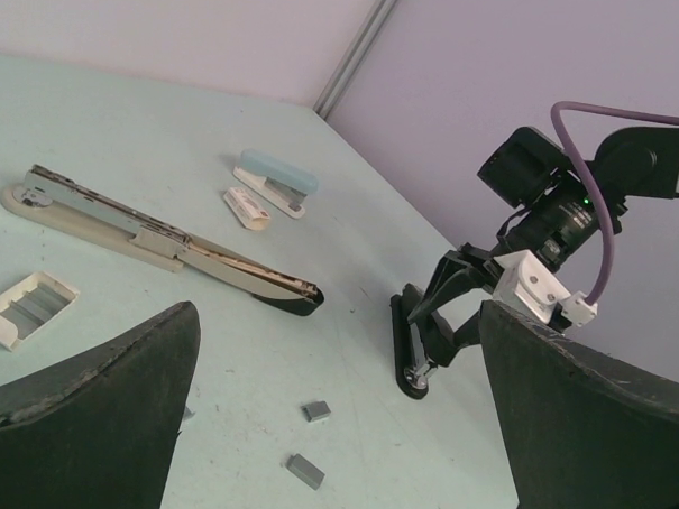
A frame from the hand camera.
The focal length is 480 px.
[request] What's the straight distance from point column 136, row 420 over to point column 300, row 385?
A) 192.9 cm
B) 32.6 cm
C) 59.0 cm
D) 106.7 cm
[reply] B
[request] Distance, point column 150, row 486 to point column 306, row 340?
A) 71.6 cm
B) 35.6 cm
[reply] B
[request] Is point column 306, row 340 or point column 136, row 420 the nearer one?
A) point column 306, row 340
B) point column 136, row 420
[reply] B
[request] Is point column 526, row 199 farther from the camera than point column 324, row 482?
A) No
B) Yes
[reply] B
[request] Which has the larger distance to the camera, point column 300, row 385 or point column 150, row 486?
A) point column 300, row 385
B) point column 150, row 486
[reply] A
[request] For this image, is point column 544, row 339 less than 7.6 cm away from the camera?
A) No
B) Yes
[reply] A
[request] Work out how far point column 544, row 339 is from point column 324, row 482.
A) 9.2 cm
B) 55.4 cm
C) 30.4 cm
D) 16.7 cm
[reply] C
